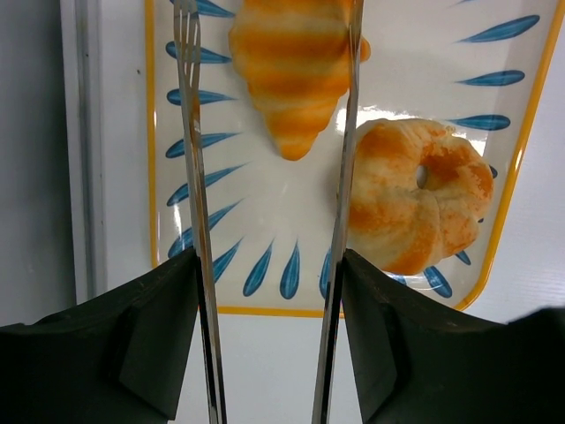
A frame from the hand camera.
**Question:** To bring the croissant at (289, 46) horizontally closer to the thin metal strip at (187, 22), is moving it leftward in the image the wrong way?
**Answer:** no

**Question:** To keep clear of the thin metal strip at (187, 22), should the operator jog the gripper to the left or right, as seen in the camera image?
**Answer:** right

